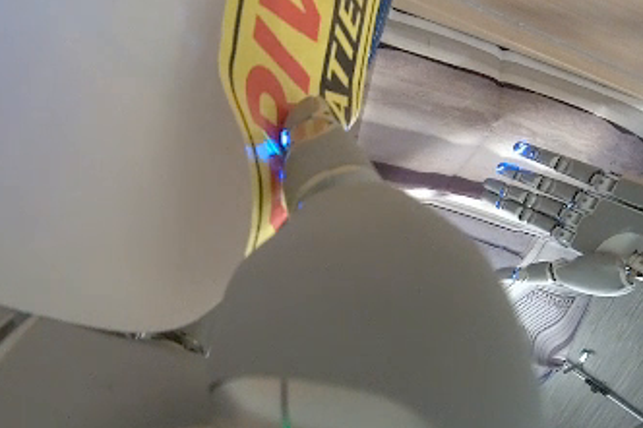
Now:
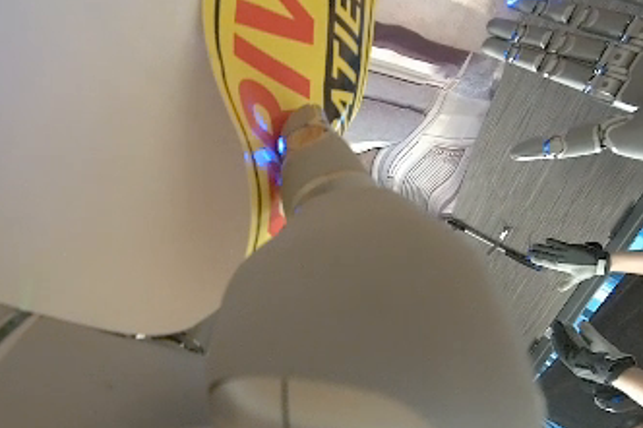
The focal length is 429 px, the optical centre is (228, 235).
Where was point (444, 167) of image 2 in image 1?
[551, 310]
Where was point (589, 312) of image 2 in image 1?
out of view
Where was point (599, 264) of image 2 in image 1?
out of view
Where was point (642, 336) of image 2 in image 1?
out of view
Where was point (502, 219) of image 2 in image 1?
out of view
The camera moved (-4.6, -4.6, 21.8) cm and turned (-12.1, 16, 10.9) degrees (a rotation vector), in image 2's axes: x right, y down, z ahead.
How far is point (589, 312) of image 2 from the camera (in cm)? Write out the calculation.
Same point in image 1: out of view, so can't triangulate
Depth by eye ≈ 174.5 cm
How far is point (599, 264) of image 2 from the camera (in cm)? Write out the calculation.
Same point in image 1: out of view, so can't triangulate
Depth by eye ≈ 130.5 cm
